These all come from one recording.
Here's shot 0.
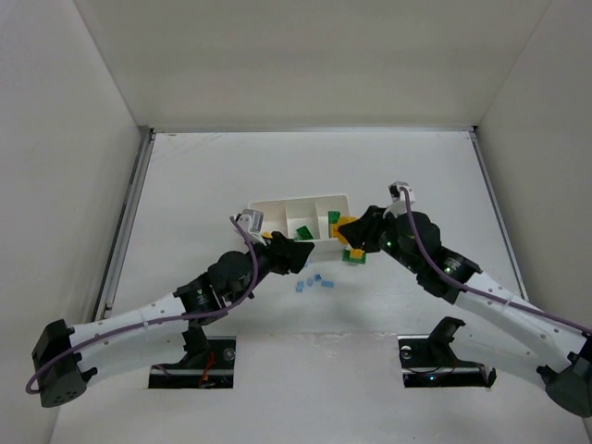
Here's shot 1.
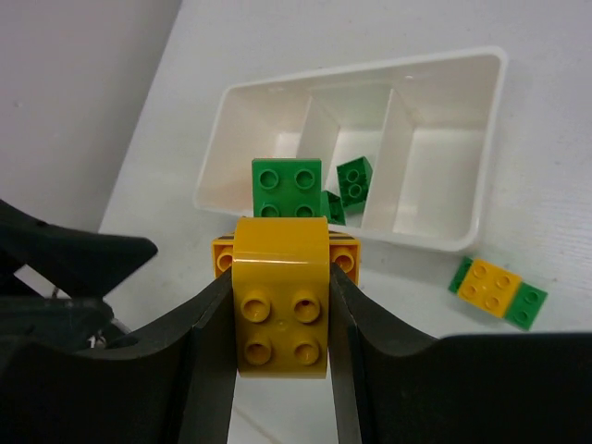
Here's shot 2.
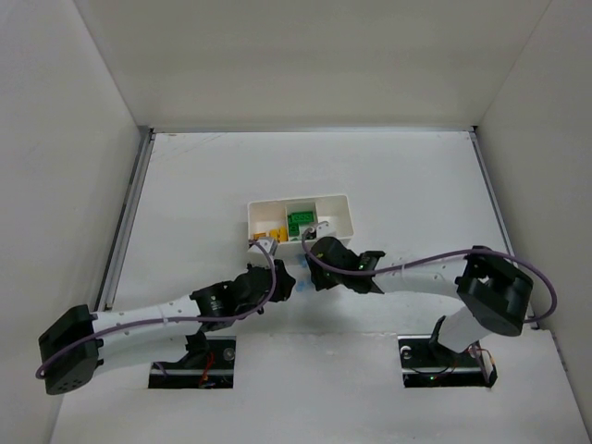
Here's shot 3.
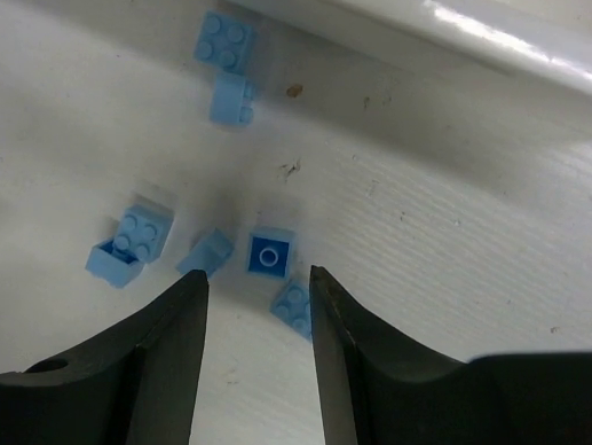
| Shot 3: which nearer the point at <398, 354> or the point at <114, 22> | the point at <398, 354> |
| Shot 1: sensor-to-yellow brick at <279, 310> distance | 4.8 in |
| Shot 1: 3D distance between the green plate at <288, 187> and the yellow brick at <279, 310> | 2.5 in |
